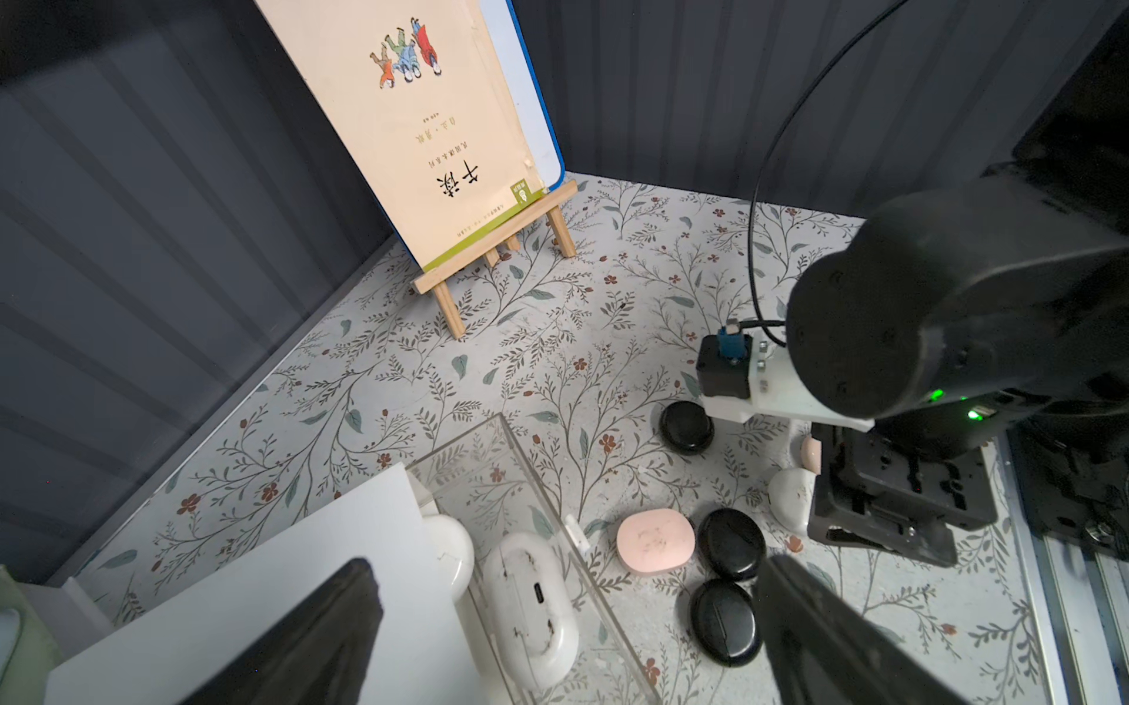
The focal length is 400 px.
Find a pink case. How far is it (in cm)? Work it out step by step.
Pixel: (656, 534)
Opposite edges: (618, 551), (693, 531)
Size in pixels = √((693 − 618)² + (551 − 531)²) = 78 px
Actual size ≈ 5.8 cm
Distance = focal length × actual size ÷ size in pixels = 400 × 5.8 ÷ 78 = 29.7 cm
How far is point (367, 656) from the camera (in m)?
0.09
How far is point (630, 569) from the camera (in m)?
0.29
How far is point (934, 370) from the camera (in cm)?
12.1
